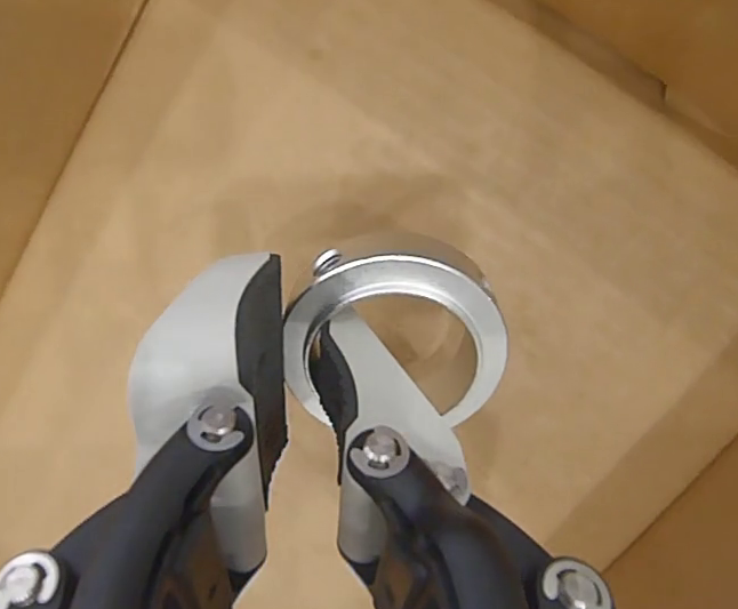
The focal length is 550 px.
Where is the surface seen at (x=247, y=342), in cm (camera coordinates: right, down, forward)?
(-2.4, 0.7, 10.6)

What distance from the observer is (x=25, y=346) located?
16.7 centimetres

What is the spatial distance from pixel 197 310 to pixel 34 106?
8.4 centimetres

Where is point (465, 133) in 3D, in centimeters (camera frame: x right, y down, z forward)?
(2.5, -4.5, 14.7)

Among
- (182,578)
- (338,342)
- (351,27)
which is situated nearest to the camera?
(182,578)

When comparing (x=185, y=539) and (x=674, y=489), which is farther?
(x=674, y=489)

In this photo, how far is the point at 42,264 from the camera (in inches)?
6.35

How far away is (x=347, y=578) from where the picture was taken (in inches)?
6.77

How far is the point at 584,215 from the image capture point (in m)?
0.148

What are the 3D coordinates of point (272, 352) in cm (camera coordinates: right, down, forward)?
(-2.1, 1.1, 11.9)

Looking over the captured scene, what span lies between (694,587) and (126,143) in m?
0.191

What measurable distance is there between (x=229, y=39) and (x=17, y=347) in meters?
0.119

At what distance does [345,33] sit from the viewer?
0.144 metres

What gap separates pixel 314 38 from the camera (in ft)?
0.476

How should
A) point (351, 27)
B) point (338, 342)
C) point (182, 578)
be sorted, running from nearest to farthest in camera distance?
point (182, 578), point (338, 342), point (351, 27)

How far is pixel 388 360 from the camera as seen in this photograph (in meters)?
0.115

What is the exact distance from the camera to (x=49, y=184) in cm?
15.4

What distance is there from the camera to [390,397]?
0.341 feet

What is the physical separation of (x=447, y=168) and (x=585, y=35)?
4.4cm

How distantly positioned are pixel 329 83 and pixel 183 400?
0.096m

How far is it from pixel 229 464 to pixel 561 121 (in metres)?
0.118

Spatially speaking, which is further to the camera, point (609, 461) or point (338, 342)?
point (609, 461)
